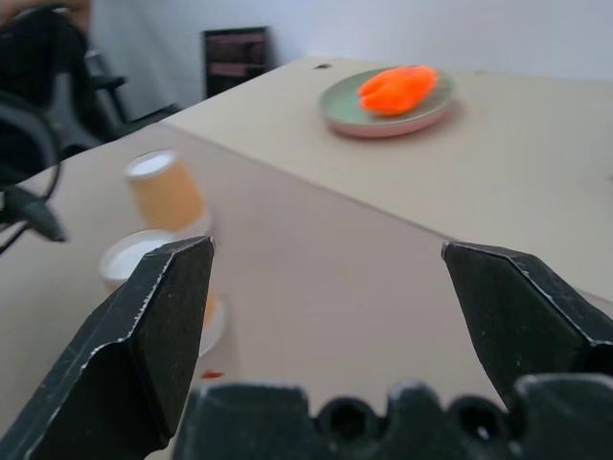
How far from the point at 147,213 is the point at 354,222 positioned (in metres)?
0.206

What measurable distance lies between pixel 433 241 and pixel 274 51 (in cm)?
76.0

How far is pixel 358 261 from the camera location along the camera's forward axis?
1.115 ft

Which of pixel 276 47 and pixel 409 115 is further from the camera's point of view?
pixel 276 47

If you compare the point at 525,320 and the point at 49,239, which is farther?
the point at 49,239

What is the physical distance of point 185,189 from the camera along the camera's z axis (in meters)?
0.401

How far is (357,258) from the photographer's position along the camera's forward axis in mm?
342

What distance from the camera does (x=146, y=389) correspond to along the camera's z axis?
61mm

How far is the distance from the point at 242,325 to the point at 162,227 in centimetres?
14.6

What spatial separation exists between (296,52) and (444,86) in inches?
17.51

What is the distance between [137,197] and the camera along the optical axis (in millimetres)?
364

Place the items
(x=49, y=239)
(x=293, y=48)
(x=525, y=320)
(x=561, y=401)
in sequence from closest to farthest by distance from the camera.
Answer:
(x=561, y=401) → (x=525, y=320) → (x=49, y=239) → (x=293, y=48)

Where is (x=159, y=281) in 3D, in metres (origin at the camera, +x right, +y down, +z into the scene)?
(-0.025, 0.009, 0.068)

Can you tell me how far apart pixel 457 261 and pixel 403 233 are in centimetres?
27.0

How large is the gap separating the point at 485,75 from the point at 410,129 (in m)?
0.248

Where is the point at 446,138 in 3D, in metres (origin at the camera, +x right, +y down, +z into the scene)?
(0.186, -0.117, 0.484)

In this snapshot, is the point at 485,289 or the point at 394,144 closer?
the point at 485,289

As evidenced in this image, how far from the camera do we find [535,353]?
0.067 m

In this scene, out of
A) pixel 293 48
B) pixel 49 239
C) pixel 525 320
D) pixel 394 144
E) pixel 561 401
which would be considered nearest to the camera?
pixel 561 401

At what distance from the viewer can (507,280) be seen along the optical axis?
2.95 inches

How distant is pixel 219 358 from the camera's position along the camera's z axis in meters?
0.282

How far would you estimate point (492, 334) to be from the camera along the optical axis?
0.081 metres

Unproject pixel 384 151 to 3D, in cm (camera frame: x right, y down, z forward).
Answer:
(10.6, -9.9, 48.4)
